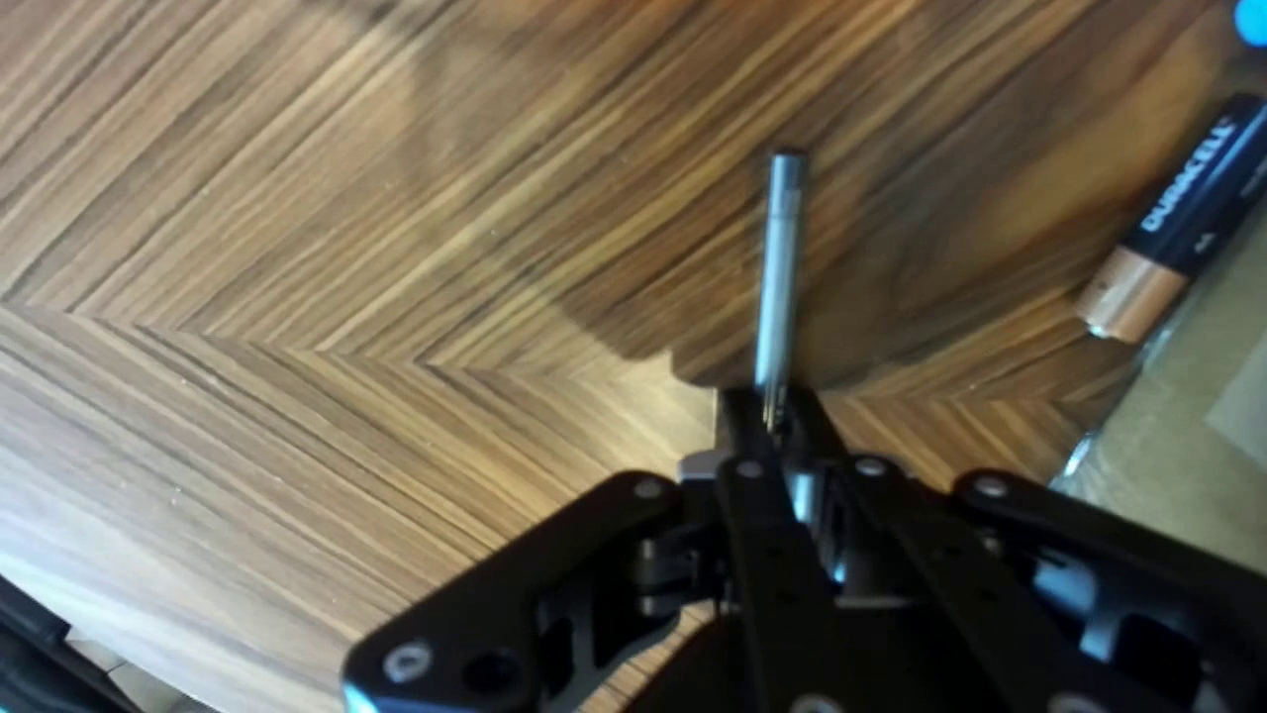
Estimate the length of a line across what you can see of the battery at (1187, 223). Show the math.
True size ≈ 1.4 cm
Endpoints: (1157, 199), (1217, 246)
Apparent size = √((1217 − 1157)² + (246 − 199)²) = 76 px
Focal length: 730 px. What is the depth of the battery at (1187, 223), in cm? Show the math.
Distance from the camera = focal length × true size ÷ apparent size = 730 × 1.4 ÷ 76 = 13.4 cm
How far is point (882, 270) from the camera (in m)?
0.153
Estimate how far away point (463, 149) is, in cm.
14.3
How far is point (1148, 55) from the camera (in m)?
0.135
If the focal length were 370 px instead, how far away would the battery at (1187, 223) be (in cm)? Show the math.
Distance from the camera = focal length × true size ÷ apparent size = 370 × 1.4 ÷ 76 = 6.8 cm
